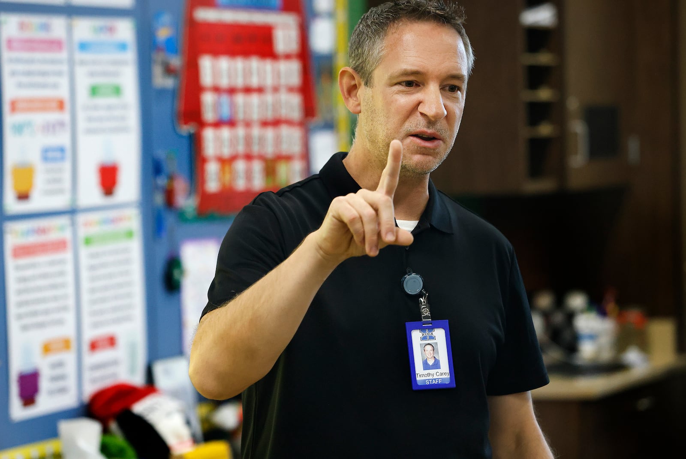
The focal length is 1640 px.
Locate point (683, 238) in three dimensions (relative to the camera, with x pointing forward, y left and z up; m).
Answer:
(7.12, -1.48, -0.04)

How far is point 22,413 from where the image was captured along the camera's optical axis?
14.0ft

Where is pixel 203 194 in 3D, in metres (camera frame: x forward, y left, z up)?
(5.32, 0.45, 0.11)

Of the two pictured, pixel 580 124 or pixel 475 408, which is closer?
pixel 475 408

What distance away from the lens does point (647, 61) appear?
23.7ft

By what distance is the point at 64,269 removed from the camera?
14.7ft

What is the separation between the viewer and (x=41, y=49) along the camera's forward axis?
14.3 feet

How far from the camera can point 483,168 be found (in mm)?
6379

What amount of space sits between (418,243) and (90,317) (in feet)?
6.78

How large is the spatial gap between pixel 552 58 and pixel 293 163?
132 centimetres

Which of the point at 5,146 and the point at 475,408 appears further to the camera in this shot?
the point at 5,146

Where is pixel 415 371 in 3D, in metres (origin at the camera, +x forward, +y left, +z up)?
(2.54, -0.11, -0.22)

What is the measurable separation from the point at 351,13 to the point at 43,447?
2.67 meters

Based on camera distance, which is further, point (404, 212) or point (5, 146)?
point (5, 146)

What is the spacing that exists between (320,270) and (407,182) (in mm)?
630

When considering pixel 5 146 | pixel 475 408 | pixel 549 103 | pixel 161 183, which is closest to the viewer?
pixel 475 408

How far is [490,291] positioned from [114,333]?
2.19 meters

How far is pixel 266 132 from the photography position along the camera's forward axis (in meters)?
5.71

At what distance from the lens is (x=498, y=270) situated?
287 cm

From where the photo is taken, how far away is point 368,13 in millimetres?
2881

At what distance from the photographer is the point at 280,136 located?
580 cm

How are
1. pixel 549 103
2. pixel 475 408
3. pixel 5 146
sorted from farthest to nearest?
pixel 549 103 → pixel 5 146 → pixel 475 408

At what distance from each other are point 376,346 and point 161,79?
8.48 feet
